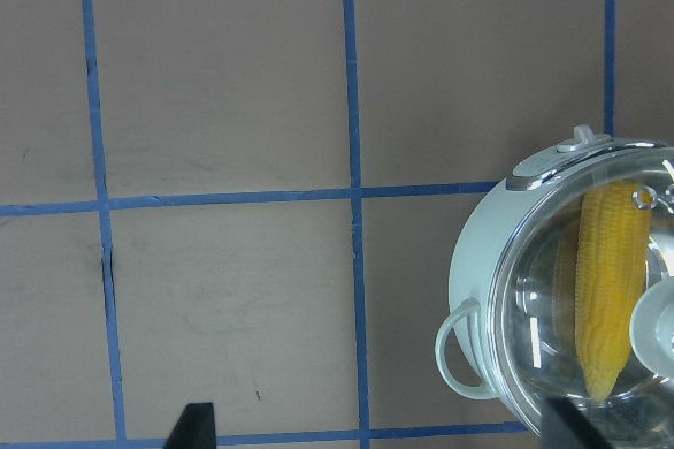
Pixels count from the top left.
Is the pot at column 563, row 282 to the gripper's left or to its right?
right
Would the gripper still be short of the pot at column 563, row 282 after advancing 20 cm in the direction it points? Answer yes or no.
yes
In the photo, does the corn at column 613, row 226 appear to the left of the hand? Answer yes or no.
no
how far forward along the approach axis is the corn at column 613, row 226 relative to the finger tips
25.8 cm
